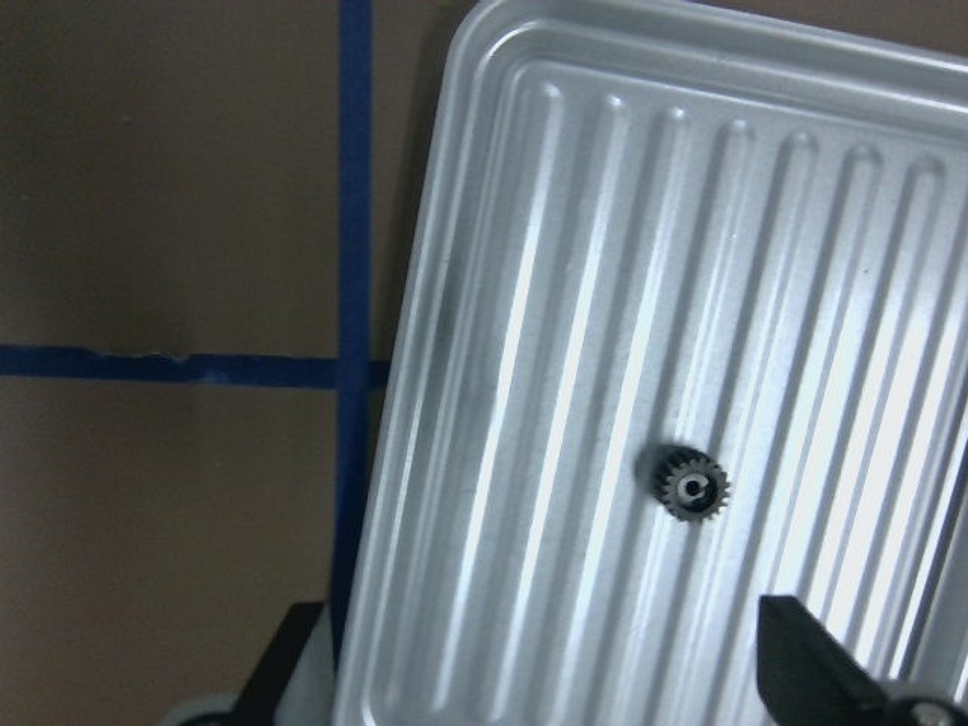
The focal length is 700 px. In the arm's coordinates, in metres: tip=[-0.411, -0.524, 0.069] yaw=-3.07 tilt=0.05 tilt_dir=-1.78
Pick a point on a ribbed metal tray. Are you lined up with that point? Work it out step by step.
Ribbed metal tray: at (577, 227)
Spot straight below the gripper: (521, 527)
Error right in the picture ≈ 0.019 m
Error up in the picture ≈ 0.095 m
Picture right, in the arm's axes = (cos(yaw), sin(yaw)) = (cos(-3.07), sin(-3.07)) = (-0.997, -0.072)
Picture up, in the arm's axes = (-sin(yaw), cos(yaw)) = (0.072, -0.997)
Move = error right · picture right + error up · picture up = 0.019 · (-0.997, -0.072) + 0.095 · (0.072, -0.997) = (-0.012, -0.096) m
New position = tip + move = (-0.411, -0.524) + (-0.012, -0.096) = (-0.423, -0.620) m
Distance to move = √((-0.012)² + (-0.096)²) = 0.097 m
Lined up (within 0.02 m)? 0.097 ≥ 0.02, so no
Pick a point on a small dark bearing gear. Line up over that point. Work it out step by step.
Small dark bearing gear: at (691, 489)
Spot straight below the gripper: (521, 527)
Error right in the picture ≈ 0.053 m
Error up in the picture ≈ 0.013 m
Picture right, in the arm's axes = (cos(yaw), sin(yaw)) = (cos(-3.07), sin(-3.07)) = (-0.997, -0.072)
Picture up, in the arm's axes = (-sin(yaw), cos(yaw)) = (0.072, -0.997)
Move = error right · picture right + error up · picture up = 0.053 · (-0.997, -0.072) + 0.013 · (0.072, -0.997) = (-0.052, -0.017) m
New position = tip + move = (-0.411, -0.524) + (-0.052, -0.017) = (-0.463, -0.541) m
Distance to move = √((-0.052)² + (-0.017)²) = 0.055 m
Lined up before the move (within 0.02 m)? 0.055 ≥ 0.02, so no
